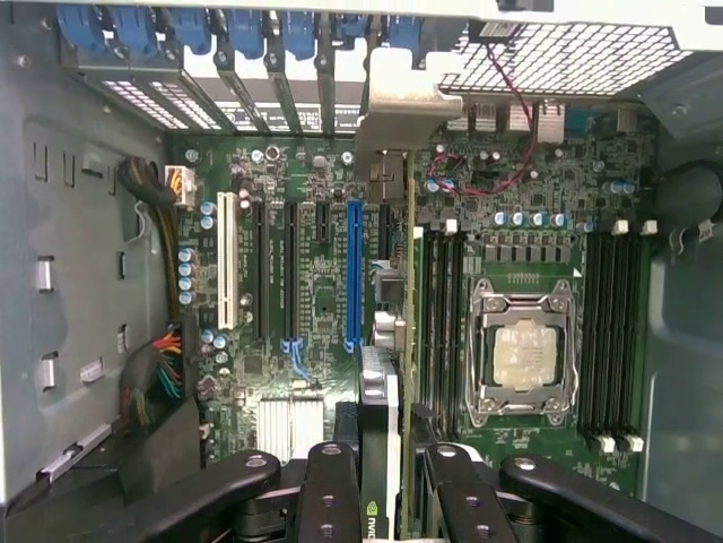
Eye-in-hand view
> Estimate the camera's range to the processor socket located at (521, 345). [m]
0.300
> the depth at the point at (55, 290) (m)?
0.177
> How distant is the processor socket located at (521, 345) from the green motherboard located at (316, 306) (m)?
0.140
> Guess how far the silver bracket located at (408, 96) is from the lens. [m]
0.111
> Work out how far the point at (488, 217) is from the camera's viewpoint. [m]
0.298
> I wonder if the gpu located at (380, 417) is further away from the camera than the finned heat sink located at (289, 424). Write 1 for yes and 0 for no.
0
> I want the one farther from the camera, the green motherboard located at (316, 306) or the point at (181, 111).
green motherboard located at (316, 306)
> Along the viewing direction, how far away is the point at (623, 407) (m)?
0.310
